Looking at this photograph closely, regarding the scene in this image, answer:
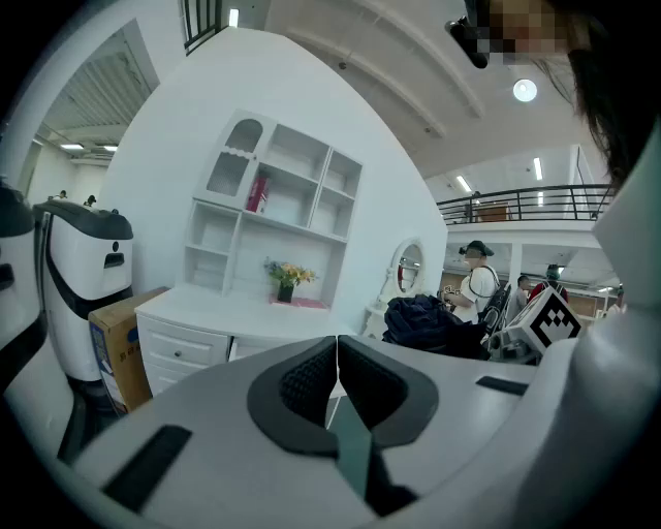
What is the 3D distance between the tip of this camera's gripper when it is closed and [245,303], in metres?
0.907

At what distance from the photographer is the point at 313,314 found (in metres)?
0.968

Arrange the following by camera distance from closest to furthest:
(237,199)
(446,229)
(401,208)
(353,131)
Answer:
1. (237,199)
2. (353,131)
3. (401,208)
4. (446,229)

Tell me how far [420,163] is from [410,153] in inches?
19.31

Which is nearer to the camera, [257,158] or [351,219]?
[257,158]

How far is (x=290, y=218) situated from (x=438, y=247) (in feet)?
7.315

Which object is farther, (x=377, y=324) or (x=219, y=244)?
(x=377, y=324)

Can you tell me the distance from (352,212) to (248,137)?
2.968ft

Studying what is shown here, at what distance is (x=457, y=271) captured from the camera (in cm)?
509.9

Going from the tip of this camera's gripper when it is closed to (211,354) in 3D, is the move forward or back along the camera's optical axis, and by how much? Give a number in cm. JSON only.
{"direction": "forward", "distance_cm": 35.8}

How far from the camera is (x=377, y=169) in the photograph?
4.794ft

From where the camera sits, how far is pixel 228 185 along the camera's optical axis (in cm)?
74.0

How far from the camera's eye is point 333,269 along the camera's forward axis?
120.5cm

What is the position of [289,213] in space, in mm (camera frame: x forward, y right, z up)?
(1139, -329, 382)

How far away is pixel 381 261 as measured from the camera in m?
1.600

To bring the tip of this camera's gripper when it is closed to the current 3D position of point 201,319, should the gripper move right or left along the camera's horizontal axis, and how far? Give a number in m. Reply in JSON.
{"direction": "left", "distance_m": 0.534}

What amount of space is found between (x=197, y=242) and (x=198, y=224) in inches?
4.96

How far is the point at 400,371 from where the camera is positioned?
0.198ft

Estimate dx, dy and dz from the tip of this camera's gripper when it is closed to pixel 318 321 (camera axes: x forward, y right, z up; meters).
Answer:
(0.757, -0.089, -0.287)

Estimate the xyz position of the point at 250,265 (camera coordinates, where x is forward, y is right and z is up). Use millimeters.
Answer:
(1051, -595, -13)

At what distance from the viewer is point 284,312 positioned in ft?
2.859

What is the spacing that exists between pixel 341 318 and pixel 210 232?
1.302m

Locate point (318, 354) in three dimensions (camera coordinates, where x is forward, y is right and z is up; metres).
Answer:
(0.082, -0.008, -0.053)

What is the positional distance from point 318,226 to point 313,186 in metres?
0.335

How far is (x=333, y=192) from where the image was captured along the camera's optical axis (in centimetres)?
105.1

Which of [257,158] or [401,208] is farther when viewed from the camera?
[401,208]

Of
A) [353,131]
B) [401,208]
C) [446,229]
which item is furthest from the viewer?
[446,229]
